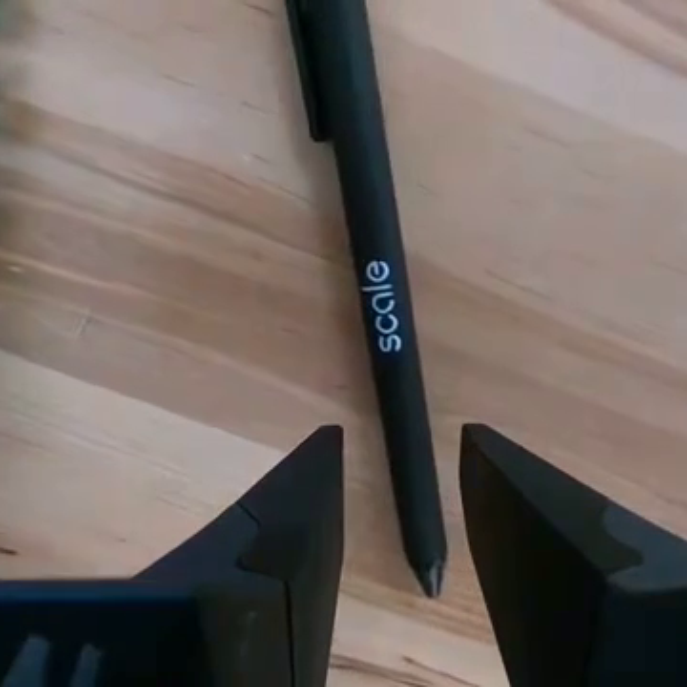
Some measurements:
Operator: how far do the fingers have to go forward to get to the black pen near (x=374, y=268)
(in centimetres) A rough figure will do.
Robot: 2
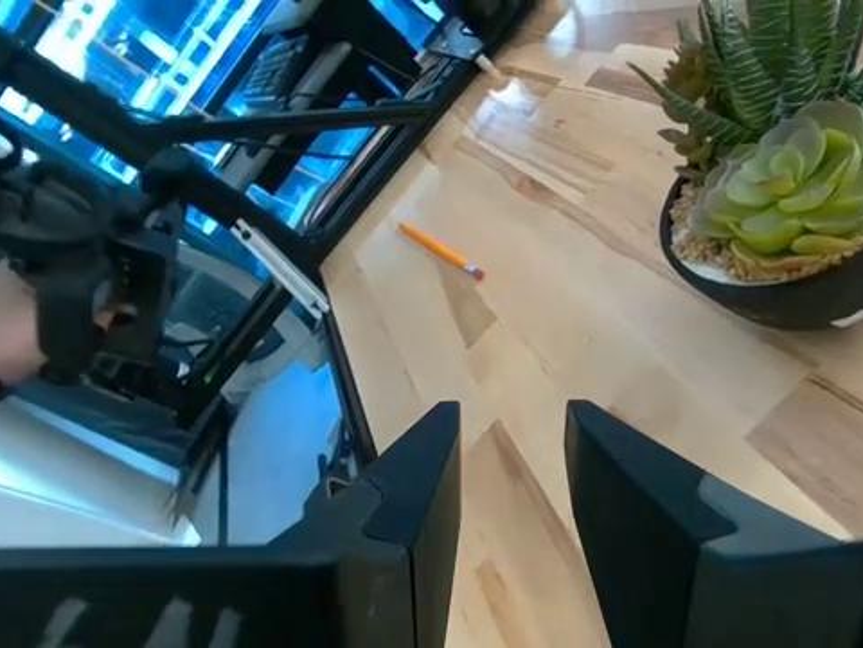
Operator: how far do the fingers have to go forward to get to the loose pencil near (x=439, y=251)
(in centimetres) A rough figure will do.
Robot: 41
